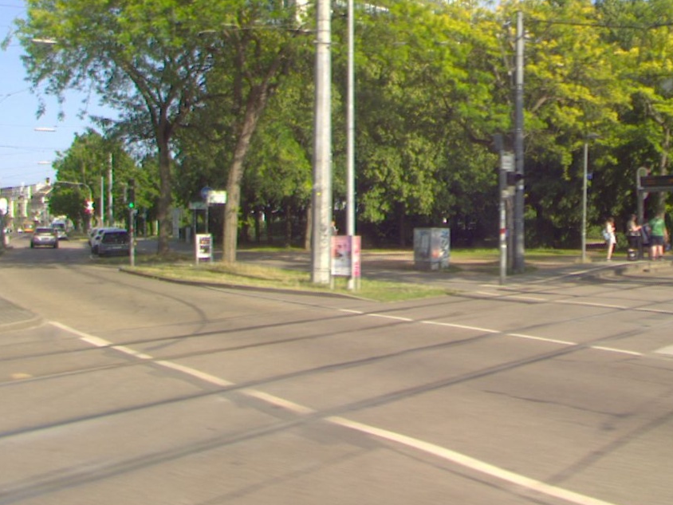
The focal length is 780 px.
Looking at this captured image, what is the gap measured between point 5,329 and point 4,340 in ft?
2.24

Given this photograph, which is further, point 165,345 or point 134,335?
point 134,335

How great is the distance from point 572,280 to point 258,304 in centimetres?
983

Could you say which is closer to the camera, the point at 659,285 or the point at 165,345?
the point at 165,345

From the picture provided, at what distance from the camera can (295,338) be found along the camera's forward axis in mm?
11285

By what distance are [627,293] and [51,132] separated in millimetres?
46147

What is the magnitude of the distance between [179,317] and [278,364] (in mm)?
5709

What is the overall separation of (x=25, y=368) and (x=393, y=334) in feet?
15.6

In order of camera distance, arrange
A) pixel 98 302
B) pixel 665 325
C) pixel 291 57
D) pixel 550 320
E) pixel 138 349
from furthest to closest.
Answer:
pixel 291 57, pixel 98 302, pixel 550 320, pixel 665 325, pixel 138 349

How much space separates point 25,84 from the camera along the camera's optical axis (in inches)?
1501

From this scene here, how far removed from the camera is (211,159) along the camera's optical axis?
145 feet

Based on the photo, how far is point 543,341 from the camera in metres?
10.3

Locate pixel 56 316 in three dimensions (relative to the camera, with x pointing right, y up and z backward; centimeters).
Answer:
(-489, -106, -1471)

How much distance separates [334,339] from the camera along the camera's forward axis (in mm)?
10943

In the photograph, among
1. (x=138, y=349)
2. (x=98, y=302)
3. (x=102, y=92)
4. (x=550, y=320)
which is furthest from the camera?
(x=102, y=92)

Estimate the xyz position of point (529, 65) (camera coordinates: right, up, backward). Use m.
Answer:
(6.94, 6.43, -27.27)

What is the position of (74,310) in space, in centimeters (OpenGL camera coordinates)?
(-489, -104, -1573)

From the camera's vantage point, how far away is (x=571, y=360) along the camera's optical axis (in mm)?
8871

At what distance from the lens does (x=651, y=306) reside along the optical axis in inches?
590

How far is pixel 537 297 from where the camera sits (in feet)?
56.6

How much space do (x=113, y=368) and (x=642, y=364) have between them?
19.1ft

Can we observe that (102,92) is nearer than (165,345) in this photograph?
No

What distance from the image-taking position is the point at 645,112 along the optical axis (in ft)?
119
